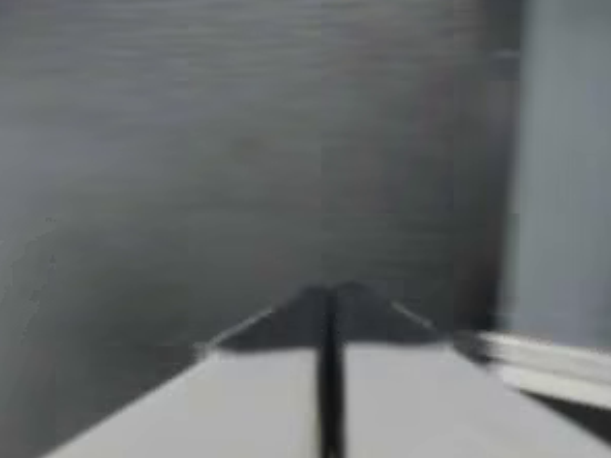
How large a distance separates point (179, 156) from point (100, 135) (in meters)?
0.022

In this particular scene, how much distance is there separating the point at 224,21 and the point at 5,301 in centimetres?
10.4

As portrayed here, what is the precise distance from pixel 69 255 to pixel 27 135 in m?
0.031

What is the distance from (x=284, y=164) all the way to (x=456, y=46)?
49 millimetres

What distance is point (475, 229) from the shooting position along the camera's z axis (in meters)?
0.270

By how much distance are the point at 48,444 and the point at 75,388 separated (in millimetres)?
22

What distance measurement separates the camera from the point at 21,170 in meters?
0.327

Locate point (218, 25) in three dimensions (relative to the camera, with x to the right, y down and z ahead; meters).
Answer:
(-0.019, -0.044, 0.289)

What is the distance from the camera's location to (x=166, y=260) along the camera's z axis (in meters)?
0.313

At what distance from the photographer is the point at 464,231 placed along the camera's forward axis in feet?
0.892

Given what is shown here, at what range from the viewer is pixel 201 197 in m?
0.303

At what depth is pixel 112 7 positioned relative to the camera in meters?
0.300

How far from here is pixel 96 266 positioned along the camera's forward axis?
324 millimetres

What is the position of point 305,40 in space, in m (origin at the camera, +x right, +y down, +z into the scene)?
(0.000, -0.039, 0.279)

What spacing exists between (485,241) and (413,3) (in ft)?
0.164

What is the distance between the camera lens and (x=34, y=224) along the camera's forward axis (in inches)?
13.01

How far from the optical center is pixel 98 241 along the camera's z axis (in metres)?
0.322

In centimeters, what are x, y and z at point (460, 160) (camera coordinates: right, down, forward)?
(3.1, -1.4, 26.8)
